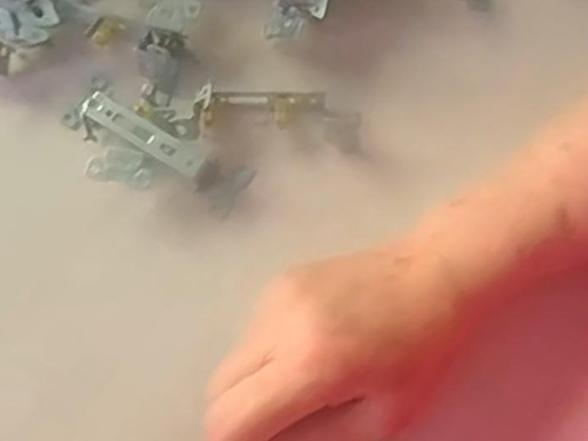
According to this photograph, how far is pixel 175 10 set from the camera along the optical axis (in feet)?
1.173

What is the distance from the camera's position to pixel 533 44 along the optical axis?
365 millimetres

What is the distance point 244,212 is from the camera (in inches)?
14.46

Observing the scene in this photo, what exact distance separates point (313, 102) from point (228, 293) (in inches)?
4.43

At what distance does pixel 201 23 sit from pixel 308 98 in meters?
0.078

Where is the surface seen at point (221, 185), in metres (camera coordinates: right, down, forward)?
(-0.038, -0.020, 0.367)

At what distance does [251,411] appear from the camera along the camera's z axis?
281 millimetres

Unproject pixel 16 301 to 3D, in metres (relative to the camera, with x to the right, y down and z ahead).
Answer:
(-0.141, 0.041, 0.371)

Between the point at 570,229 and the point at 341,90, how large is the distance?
14.3 centimetres

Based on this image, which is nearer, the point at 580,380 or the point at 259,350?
the point at 259,350

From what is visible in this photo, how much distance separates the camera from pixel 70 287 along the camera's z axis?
0.372 m

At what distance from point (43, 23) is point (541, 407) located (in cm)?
33.6

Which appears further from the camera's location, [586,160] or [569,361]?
[569,361]

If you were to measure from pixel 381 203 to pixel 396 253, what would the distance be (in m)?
0.049

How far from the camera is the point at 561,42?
0.364 m

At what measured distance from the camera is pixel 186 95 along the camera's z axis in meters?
0.377

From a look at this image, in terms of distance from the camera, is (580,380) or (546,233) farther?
(580,380)

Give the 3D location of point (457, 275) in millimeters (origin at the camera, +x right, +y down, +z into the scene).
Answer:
(76, 26, 303)

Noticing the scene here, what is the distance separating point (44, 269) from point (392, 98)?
206 mm

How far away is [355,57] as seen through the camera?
14.47 inches

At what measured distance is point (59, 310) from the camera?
0.371 m
